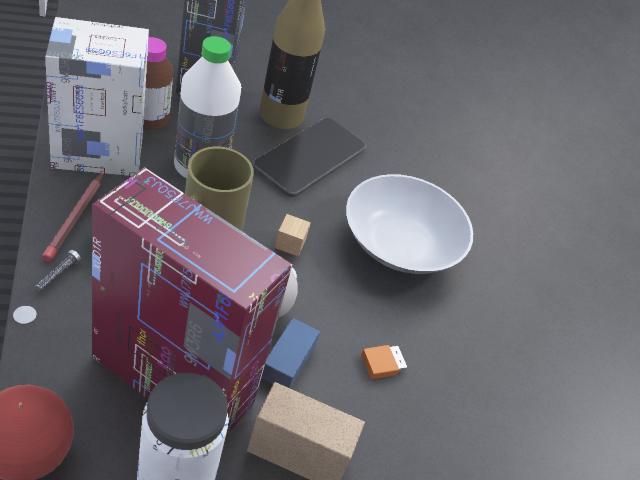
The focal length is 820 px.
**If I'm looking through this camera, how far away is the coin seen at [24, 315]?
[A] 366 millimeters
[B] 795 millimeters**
B

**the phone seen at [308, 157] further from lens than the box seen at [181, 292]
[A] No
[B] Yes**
B

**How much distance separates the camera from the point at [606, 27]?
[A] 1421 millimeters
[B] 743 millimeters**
A

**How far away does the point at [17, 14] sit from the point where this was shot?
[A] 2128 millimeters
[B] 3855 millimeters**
A

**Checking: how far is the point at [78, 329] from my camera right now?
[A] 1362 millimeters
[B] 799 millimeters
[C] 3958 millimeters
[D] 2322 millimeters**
B

